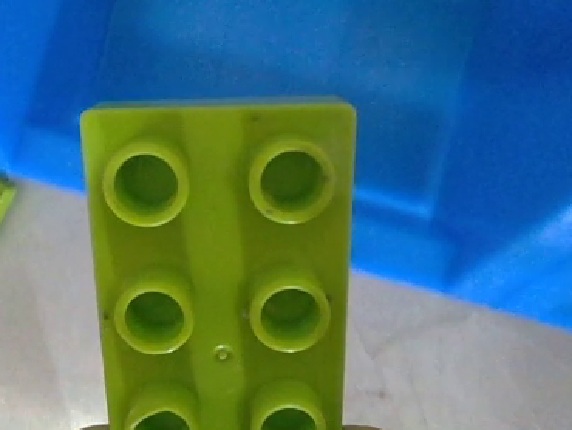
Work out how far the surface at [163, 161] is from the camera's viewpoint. Approximately 7.0 centimetres.
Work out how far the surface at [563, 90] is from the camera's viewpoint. Approximately 13.8 centimetres.
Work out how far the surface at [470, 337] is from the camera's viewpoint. Approximately 23.3 centimetres.
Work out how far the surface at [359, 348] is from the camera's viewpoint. Approximately 23.4 centimetres.
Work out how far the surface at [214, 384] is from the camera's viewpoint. Approximately 7.7 centimetres.
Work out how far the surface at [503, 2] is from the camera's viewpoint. Approximately 20.0 centimetres.
